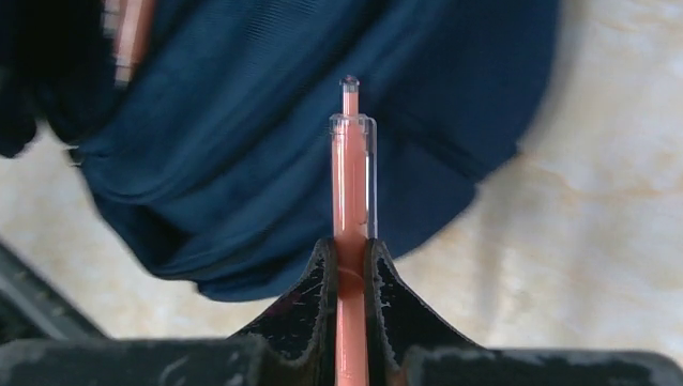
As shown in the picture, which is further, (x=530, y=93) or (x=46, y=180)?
(x=46, y=180)

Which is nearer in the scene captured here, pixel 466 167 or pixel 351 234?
pixel 351 234

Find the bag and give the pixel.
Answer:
(343, 30)

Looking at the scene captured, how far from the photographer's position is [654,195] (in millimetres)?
184

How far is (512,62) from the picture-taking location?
0.199 meters

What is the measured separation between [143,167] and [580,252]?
20.7 cm

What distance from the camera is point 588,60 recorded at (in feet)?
0.635

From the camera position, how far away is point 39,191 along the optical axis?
0.451 metres

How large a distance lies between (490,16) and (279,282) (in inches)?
6.47

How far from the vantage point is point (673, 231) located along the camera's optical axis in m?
0.182

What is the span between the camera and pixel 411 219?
0.722 ft

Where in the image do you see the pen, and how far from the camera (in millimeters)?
(351, 169), 134 millimeters

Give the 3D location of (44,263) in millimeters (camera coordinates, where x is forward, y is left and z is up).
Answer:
(454, 281, -67)

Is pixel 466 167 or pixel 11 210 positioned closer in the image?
pixel 466 167

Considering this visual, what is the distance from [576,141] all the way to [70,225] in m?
0.417

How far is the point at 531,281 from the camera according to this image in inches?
8.44

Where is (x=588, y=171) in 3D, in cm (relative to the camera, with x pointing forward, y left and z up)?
(19.7, -10.9, 0.9)

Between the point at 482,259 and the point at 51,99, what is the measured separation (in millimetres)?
228

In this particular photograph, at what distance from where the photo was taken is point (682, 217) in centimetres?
18.0
